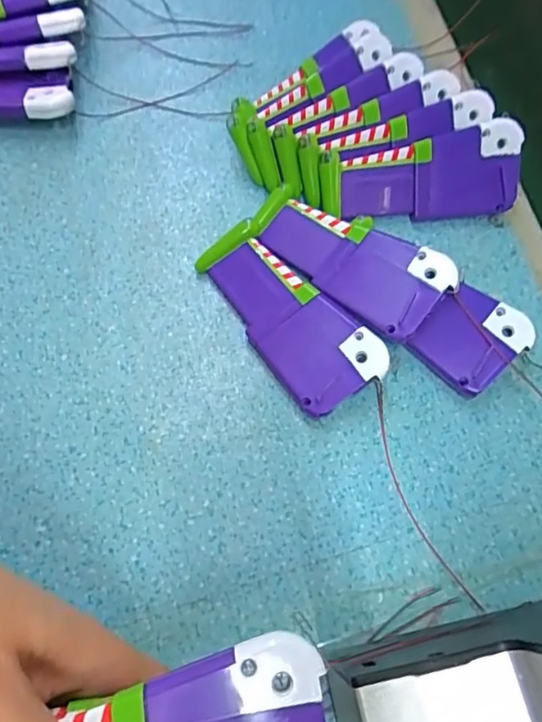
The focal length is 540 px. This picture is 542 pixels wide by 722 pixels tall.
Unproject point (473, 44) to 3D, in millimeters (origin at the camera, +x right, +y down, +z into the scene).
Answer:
(151, -236, 405)

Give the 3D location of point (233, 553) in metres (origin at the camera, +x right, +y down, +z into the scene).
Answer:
(-0.018, 0.093, 0.262)

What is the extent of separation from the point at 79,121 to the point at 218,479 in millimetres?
253

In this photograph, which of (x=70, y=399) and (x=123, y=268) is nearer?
(x=70, y=399)

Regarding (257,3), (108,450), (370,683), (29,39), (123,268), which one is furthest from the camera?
(257,3)

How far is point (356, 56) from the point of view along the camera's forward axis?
1.131 ft

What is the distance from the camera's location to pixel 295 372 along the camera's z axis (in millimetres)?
286

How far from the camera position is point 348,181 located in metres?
0.32

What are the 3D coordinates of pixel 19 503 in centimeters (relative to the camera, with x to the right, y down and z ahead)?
(-12.4, 7.0, 26.7)

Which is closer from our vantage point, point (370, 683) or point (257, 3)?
point (370, 683)

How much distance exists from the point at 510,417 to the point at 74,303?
250 mm

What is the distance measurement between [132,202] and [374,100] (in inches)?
6.34

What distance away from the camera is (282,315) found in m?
0.29

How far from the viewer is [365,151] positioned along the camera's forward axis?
325mm

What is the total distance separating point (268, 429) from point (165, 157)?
0.19 metres

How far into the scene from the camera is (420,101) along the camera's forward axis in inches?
13.04

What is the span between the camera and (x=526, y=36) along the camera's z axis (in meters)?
0.42

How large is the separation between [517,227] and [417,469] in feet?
0.57

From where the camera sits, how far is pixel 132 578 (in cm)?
25.6

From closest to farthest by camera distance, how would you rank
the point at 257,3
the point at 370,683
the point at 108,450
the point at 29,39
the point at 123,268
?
the point at 370,683, the point at 108,450, the point at 123,268, the point at 29,39, the point at 257,3

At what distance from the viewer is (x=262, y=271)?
0.31 meters

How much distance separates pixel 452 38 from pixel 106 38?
256 mm
